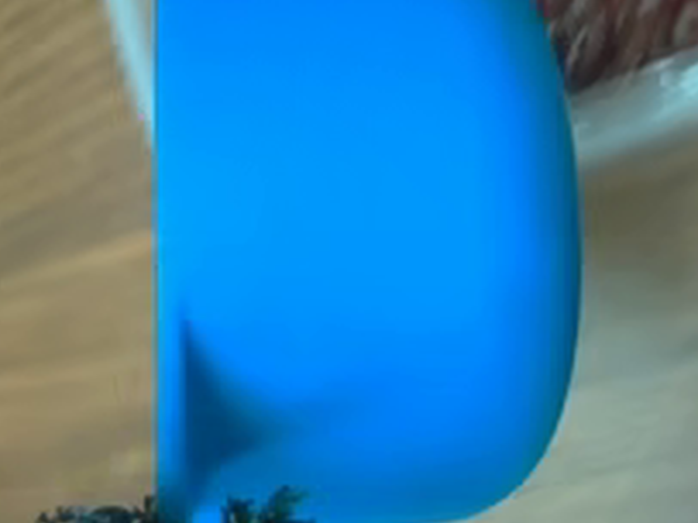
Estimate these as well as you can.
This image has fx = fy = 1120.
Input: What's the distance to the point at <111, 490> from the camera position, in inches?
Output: 14.5 in
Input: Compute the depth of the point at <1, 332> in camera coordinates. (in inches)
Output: 14.9 in
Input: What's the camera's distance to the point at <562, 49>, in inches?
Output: 10.2 in
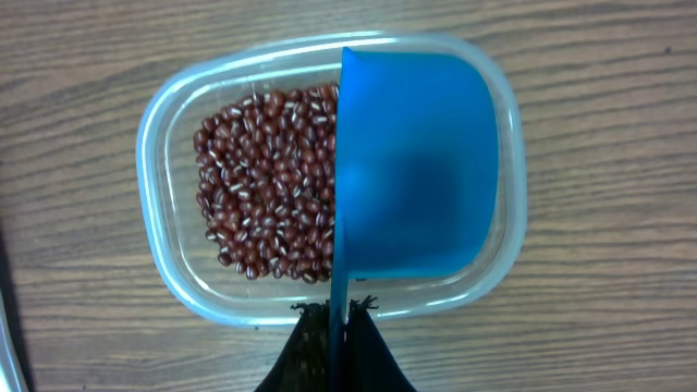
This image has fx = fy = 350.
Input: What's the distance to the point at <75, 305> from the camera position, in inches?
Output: 9.2 in
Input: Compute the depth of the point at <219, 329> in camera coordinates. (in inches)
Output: 9.1 in
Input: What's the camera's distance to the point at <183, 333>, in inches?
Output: 9.2 in
